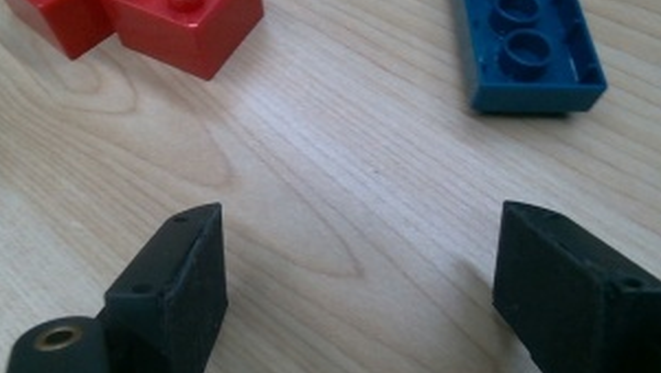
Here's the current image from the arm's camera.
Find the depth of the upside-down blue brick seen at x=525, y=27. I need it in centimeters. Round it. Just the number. 13
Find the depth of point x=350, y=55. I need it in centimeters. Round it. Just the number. 14
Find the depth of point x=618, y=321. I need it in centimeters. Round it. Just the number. 6
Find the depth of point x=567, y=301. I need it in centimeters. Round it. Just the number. 7
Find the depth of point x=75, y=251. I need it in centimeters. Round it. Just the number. 11
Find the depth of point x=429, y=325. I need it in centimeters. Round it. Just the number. 10
